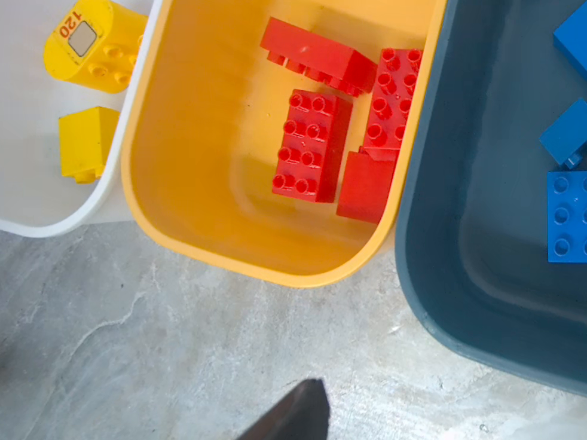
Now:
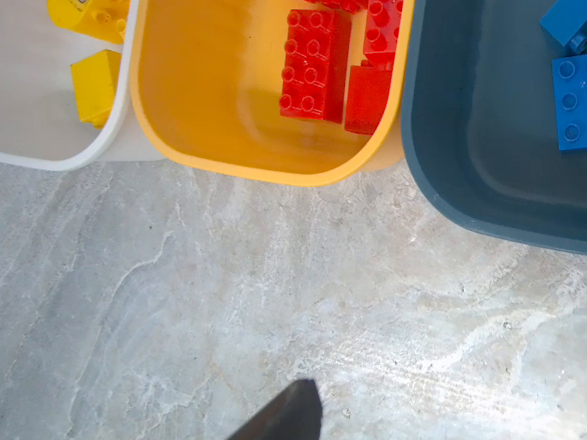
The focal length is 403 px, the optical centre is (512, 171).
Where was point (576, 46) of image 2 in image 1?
[572, 164]
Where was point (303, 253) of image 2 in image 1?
[280, 330]
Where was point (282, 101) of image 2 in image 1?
[276, 181]
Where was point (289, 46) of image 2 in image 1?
[288, 126]
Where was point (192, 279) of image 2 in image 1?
[160, 345]
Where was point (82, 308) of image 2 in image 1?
[37, 364]
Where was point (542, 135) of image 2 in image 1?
[532, 238]
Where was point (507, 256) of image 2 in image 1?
hidden
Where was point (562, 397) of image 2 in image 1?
out of view
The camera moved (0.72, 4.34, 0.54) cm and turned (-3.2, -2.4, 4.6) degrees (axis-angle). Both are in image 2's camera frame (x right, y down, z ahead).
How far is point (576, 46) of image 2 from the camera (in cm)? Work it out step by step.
Same point in image 1: (572, 164)
Lens distortion: small, but non-square pixels can throw off triangulation
Depth by eye ≈ 21.3 cm
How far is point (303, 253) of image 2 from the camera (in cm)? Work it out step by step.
Same point in image 1: (280, 330)
Lens distortion: small, but non-square pixels can throw off triangulation
Depth by eye ≈ 27.1 cm
